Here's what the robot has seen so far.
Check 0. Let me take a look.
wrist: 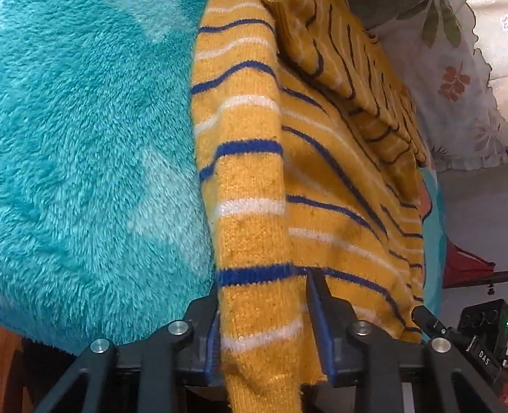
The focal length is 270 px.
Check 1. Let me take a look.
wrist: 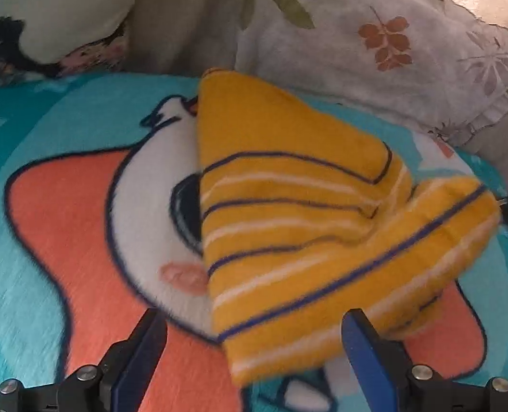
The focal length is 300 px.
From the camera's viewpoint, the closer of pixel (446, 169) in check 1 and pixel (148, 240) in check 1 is pixel (148, 240) in check 1.
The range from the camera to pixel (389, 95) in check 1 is 34.6 cm.
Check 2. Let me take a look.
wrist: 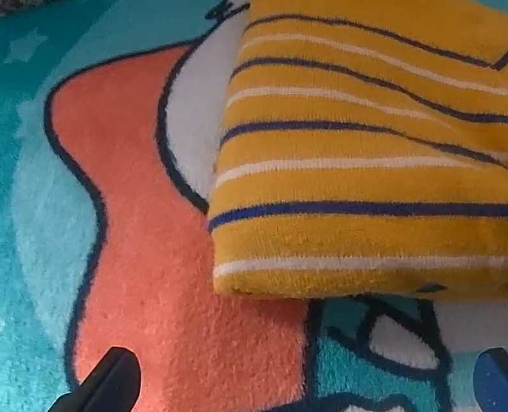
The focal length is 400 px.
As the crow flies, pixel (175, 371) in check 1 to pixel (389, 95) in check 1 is 38.9 cm.
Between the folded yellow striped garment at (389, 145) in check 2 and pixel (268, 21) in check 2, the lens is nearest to the folded yellow striped garment at (389, 145) in check 2.
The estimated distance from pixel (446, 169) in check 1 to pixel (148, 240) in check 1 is 42.6 cm.
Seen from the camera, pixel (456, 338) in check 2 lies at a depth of 17.3 cm.
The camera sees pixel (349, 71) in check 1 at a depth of 31.8 cm.
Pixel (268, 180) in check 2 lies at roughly 15.7 cm from the camera.
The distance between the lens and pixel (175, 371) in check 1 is 16.6 cm.
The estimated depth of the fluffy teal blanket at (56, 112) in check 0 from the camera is 7.5 cm.
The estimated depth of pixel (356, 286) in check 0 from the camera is 15.3 cm.
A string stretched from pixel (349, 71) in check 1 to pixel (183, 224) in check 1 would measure 26.2 cm.
